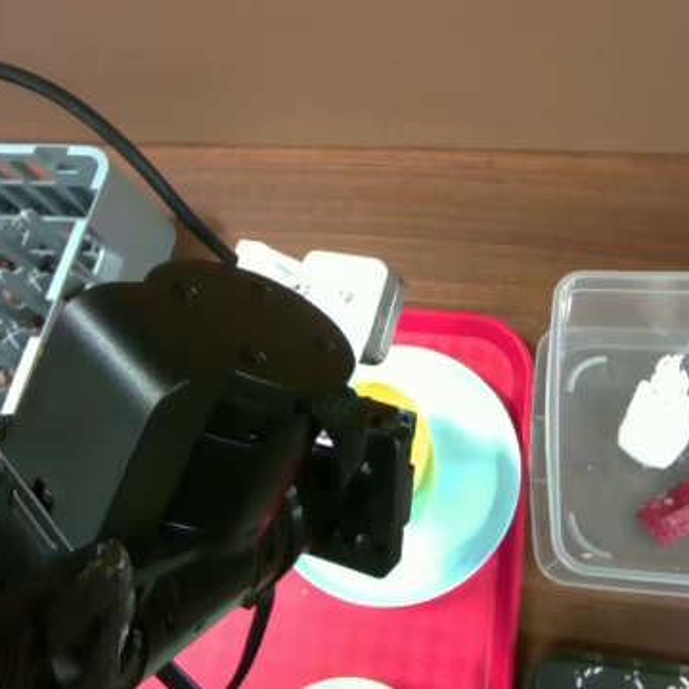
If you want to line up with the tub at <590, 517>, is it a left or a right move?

right

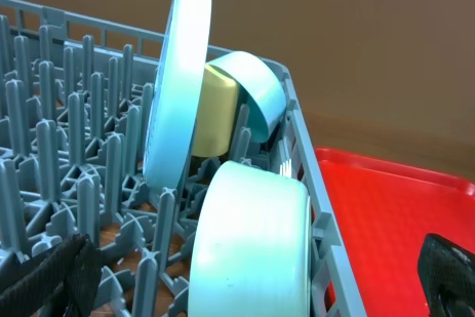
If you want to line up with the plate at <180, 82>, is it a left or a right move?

left

